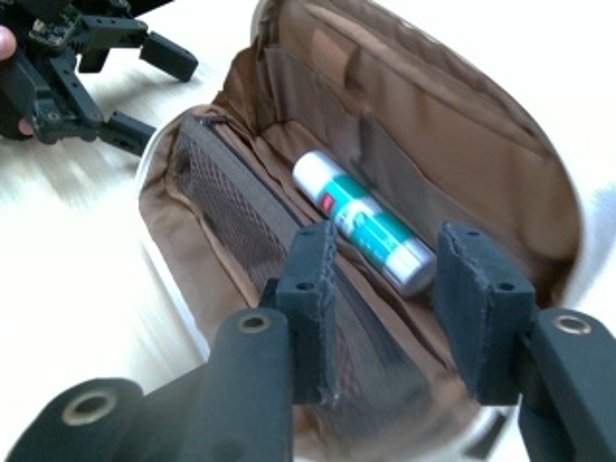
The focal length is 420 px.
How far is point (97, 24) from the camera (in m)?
0.283
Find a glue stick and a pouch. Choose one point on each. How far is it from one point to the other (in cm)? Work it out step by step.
Glue stick: pixel (397, 253), depth: about 17.9 cm
Pouch: pixel (345, 87), depth: about 19.1 cm
Offset in the image plane: about 7.8 cm
Depth offset = 19.1 - 17.9 = 1.2 cm
Total distance = sqrt(offset in the image plane^2 + depth offset^2) = sqrt(7.8^2 + 1.2^2) = 7.9 cm
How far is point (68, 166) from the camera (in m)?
0.296
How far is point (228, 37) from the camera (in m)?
0.384
